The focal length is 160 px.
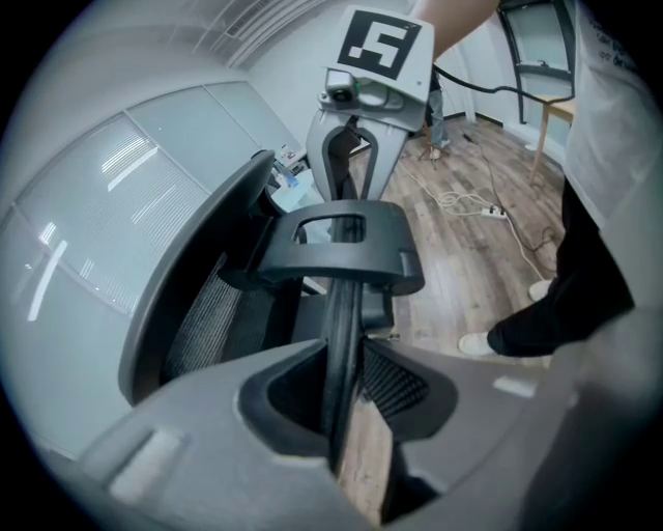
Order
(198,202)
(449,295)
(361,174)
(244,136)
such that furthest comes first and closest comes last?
(361,174), (244,136), (198,202), (449,295)

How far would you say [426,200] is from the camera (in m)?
1.426

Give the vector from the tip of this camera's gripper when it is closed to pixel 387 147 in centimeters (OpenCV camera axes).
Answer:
(4.3, -16.5, 1.4)

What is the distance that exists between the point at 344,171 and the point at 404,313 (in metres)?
1.071

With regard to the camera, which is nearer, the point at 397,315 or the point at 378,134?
the point at 378,134

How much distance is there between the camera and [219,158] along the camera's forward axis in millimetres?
1378

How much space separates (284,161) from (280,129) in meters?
1.133

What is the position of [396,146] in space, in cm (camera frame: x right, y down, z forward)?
(5.8, -11.1, 12.1)

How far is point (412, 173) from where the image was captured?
1770 millimetres

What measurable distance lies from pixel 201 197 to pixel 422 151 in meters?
2.986

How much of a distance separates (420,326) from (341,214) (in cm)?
107.5

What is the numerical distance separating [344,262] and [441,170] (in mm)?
2231

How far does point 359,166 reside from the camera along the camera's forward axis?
2.716m

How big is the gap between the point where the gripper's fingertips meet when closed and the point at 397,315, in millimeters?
1074

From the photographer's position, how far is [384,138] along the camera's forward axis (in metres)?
0.121

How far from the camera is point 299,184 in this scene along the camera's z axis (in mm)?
1213

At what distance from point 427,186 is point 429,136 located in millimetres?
848

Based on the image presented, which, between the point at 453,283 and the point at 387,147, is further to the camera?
the point at 453,283

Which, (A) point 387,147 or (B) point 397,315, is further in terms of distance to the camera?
(B) point 397,315

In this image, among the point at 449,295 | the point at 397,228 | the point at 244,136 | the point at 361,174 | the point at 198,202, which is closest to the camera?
the point at 397,228

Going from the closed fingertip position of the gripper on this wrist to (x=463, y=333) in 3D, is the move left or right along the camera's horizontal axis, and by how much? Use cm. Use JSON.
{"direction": "right", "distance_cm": 77.9}

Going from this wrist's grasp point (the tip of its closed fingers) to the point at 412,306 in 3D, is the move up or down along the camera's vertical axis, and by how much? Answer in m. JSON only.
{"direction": "down", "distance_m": 0.243}

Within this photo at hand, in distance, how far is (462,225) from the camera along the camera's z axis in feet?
3.539

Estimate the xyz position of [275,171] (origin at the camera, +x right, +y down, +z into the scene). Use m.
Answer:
(-0.531, -0.826, 1.218)

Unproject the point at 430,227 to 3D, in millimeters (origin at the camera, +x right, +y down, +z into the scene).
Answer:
(851, -329, 1247)

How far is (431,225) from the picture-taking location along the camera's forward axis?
1.252 metres

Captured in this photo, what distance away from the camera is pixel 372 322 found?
110 millimetres
